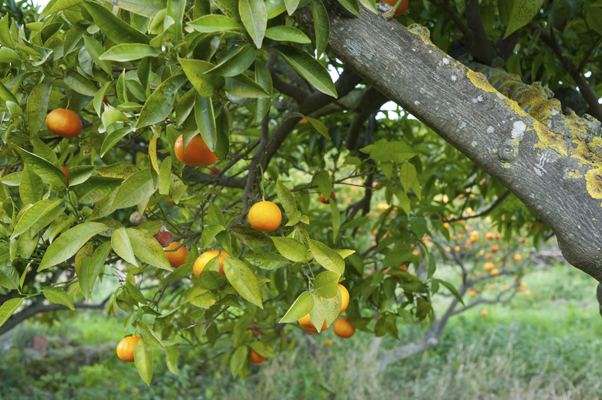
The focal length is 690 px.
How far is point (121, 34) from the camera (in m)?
0.890
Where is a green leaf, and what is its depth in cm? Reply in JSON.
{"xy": [69, 243], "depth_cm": 93.3}
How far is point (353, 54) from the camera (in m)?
0.943
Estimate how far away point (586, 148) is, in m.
0.939
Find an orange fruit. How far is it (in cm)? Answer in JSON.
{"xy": [194, 152], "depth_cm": 98.7}
